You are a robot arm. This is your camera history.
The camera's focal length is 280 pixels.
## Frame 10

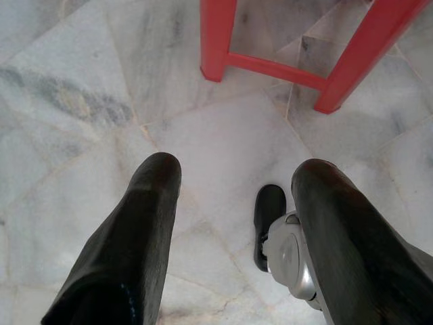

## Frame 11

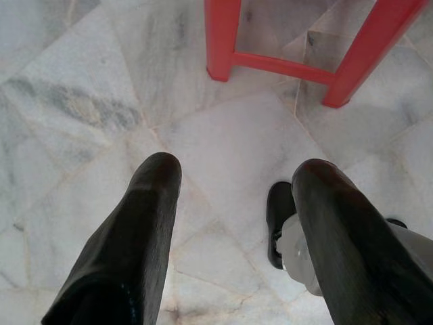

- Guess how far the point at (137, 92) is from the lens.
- 69.2 centimetres
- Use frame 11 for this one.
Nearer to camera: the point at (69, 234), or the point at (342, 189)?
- the point at (342, 189)
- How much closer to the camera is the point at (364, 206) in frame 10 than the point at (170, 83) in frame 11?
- 61.3 centimetres
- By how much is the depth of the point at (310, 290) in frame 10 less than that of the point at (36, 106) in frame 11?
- 45.8 centimetres
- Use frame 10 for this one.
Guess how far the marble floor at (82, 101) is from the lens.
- 69.2 centimetres
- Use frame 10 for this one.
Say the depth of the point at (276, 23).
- 66.9 centimetres
